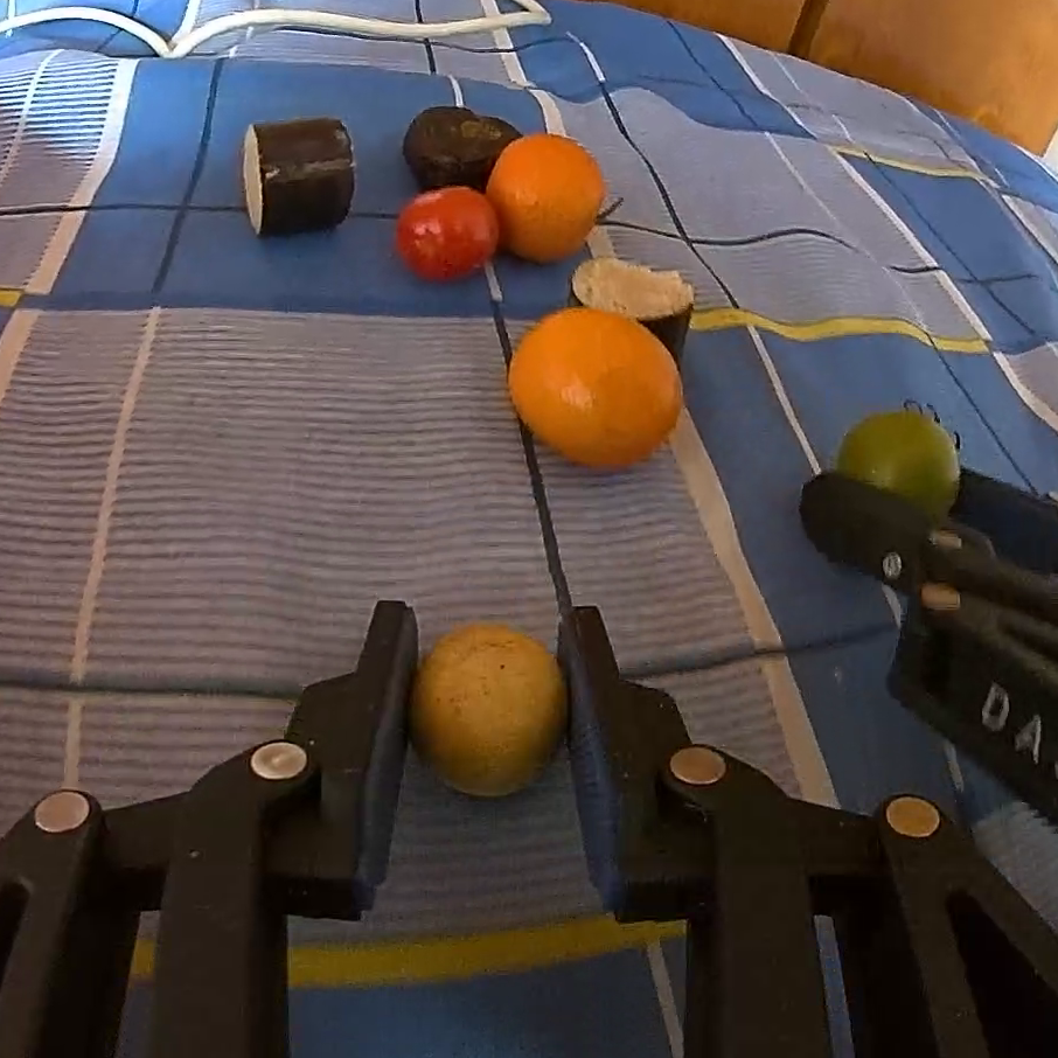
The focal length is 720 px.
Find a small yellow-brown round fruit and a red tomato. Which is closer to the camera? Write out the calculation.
Small yellow-brown round fruit: at (487, 716), depth ≈ 9.7 cm
Red tomato: at (446, 234), depth ≈ 18.6 cm
Depths: 9.7 < 18.6
Answer: small yellow-brown round fruit
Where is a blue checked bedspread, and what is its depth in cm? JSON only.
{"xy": [210, 465], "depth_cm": 14.3}
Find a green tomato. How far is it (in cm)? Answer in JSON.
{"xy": [899, 453], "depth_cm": 14.5}
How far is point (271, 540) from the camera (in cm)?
13.4
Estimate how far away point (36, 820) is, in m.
0.062
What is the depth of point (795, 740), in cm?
12.0
